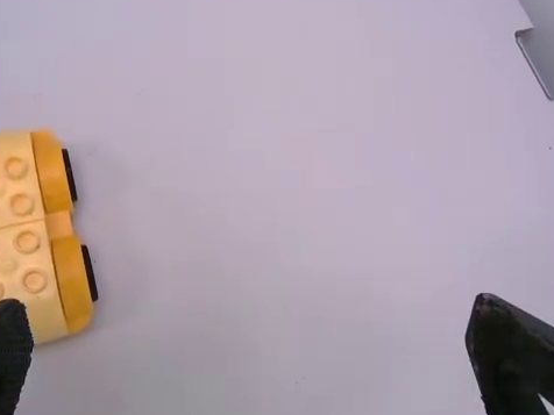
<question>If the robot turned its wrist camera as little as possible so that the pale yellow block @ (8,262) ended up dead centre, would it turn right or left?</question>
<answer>Left</answer>
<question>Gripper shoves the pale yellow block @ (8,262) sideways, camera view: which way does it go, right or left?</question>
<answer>Left</answer>
